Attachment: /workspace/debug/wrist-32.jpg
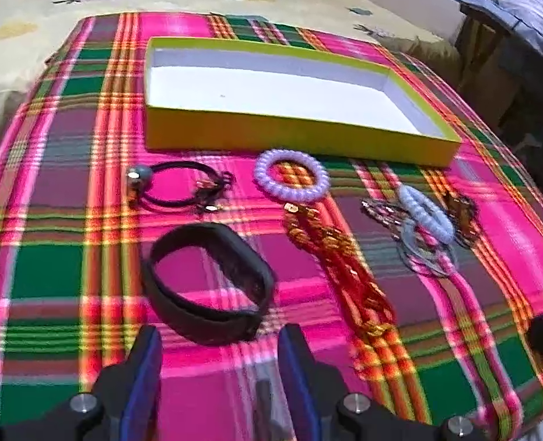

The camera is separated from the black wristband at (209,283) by 17 cm.
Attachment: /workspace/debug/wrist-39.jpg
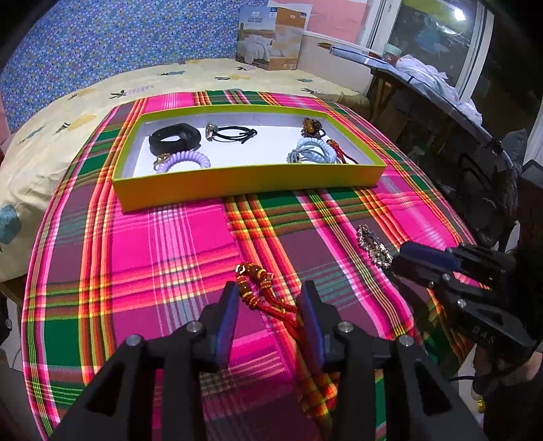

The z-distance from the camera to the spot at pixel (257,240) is 15 cm.
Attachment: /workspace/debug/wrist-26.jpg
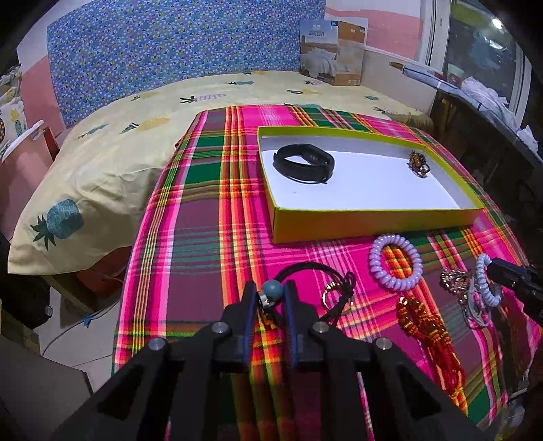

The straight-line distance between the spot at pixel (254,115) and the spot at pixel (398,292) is 35 cm.
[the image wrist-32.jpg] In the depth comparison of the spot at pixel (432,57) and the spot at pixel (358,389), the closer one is the spot at pixel (358,389).
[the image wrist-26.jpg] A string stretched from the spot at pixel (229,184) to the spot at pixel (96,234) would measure 41 cm.
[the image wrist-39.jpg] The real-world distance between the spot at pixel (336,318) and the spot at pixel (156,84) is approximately 102 cm.
